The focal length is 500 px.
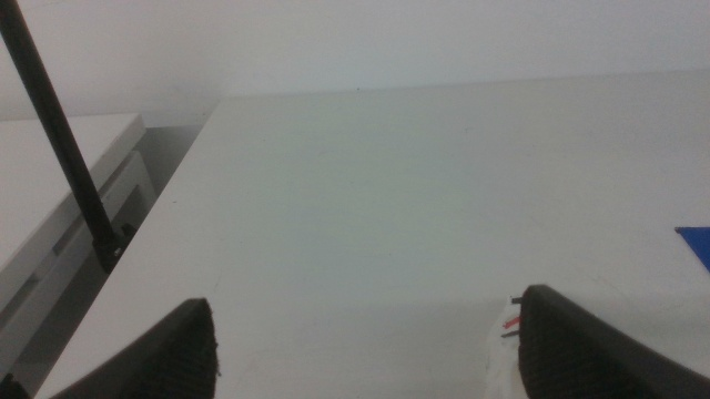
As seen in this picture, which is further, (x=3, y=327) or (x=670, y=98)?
(x=670, y=98)

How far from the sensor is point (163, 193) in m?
0.455

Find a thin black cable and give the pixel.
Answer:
(56, 144)

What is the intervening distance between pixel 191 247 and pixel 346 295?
5.29 inches

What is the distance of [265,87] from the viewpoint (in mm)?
627

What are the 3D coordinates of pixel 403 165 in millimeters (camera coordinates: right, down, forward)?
(39, -34, 462)

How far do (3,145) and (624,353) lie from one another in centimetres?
64.0

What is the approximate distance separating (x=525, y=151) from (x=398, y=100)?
7.35 inches

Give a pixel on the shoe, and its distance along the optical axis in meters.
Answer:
[505,344], 0.284 meters

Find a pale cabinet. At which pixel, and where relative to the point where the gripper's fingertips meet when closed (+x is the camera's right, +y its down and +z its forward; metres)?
[56,222], offset (-0.260, -0.012, 0.306)

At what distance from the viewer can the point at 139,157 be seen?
0.590m

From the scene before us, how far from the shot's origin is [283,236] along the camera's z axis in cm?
38.5

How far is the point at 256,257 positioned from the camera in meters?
0.367

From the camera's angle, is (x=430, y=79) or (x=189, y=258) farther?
(x=430, y=79)

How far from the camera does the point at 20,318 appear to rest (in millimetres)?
385

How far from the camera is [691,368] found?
0.860ft

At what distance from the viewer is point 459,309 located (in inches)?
12.16

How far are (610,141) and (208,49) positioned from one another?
17.84 inches

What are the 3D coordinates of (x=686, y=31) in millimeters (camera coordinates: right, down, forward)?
(364, -191, 562)

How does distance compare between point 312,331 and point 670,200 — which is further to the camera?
point 670,200
